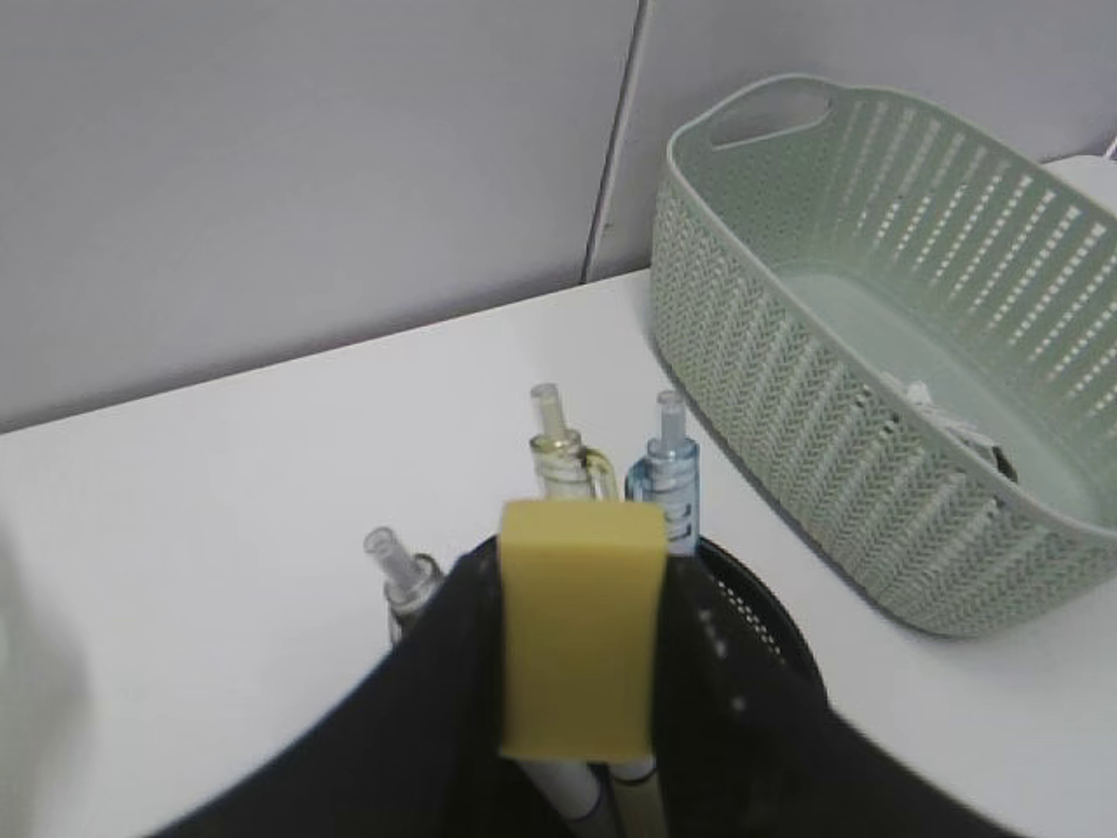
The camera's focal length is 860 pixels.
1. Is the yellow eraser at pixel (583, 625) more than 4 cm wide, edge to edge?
No
